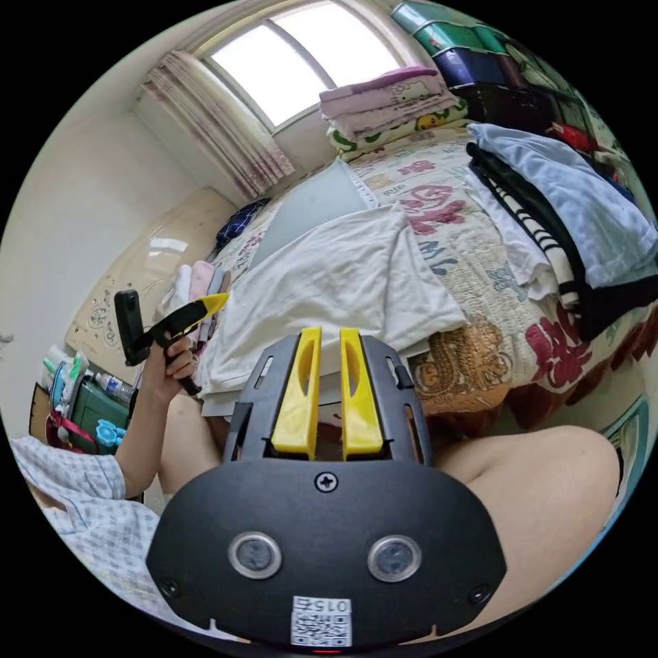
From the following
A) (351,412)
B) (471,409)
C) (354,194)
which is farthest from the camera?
(354,194)

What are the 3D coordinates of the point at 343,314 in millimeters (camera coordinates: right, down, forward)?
(28, -33, 309)

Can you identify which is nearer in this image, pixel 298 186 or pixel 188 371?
pixel 188 371

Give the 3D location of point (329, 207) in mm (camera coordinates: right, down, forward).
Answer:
(14, -496, 658)

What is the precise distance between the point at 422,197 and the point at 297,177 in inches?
80.17

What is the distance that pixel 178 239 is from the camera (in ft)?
4.496

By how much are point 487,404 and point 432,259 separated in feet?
0.876

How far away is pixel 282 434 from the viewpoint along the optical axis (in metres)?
0.063

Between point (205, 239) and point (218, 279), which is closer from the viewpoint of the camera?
point (218, 279)

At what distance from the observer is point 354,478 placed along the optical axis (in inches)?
1.77

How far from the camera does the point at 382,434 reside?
6.2cm

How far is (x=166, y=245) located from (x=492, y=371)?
2.128 m

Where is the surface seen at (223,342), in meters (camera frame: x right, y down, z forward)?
(-0.280, 0.019, 0.488)

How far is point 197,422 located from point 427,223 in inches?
30.71

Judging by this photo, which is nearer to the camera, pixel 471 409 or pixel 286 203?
pixel 471 409

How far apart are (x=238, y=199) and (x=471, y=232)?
2639mm

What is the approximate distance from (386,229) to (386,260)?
0.359ft

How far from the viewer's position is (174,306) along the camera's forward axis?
0.612 metres

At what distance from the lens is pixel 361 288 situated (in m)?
0.330

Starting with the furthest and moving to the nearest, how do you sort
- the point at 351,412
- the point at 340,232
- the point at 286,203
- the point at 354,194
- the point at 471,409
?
the point at 286,203
the point at 354,194
the point at 340,232
the point at 471,409
the point at 351,412

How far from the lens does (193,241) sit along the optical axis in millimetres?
1504

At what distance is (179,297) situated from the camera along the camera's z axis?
61.4 centimetres

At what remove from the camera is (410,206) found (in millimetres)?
435
